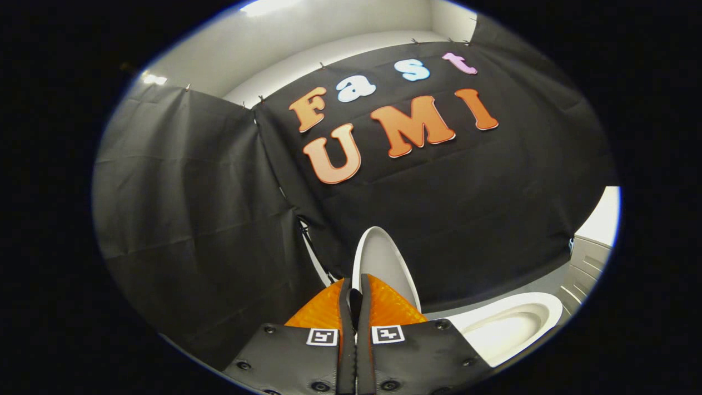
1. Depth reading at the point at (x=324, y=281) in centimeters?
119.6 cm
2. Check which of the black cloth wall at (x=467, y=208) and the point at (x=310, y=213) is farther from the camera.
the point at (x=310, y=213)
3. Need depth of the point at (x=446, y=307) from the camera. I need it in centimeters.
94.2 cm
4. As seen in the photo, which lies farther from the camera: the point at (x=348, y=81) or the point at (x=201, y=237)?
the point at (x=348, y=81)
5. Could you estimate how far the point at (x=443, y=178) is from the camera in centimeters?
86.5 cm
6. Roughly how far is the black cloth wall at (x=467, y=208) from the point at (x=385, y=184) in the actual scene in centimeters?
48.3 cm
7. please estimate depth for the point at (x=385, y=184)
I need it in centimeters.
98.5 cm
